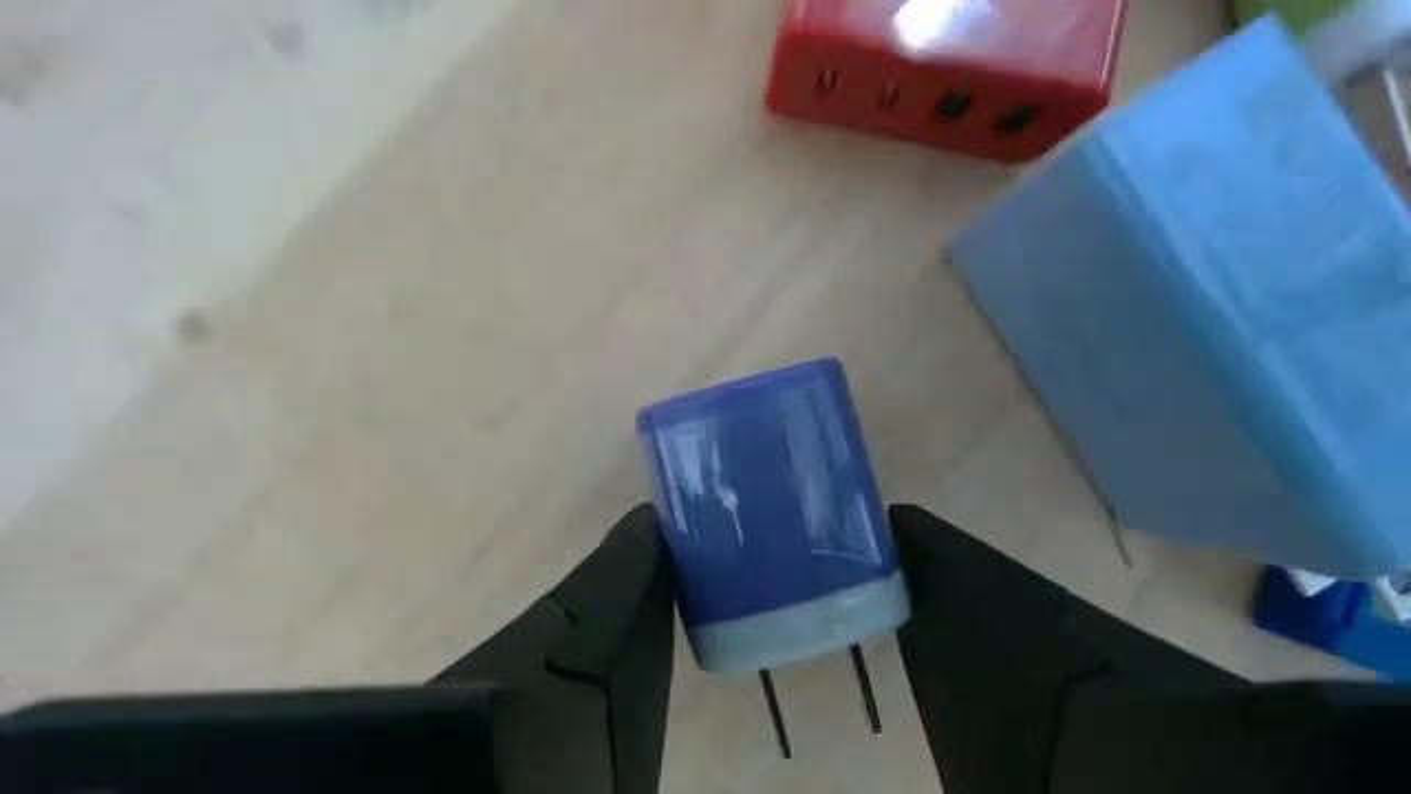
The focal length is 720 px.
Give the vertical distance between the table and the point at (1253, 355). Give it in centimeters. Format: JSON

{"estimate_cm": 5.1}

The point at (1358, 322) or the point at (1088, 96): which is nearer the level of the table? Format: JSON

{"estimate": "point at (1088, 96)"}

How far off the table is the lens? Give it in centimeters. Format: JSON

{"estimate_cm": 12.1}

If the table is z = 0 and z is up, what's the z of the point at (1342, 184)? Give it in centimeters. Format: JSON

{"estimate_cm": 5.1}

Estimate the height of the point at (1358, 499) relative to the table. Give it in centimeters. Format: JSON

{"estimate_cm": 5.1}

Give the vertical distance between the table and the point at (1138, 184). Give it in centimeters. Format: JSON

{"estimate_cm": 4.9}

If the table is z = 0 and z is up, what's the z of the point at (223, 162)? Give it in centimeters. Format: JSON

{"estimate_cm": 0.0}

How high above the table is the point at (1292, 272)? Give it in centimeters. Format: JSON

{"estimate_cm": 5.1}

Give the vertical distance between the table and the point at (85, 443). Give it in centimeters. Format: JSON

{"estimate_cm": 0.0}

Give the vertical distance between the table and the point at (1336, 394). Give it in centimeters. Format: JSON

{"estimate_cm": 5.1}

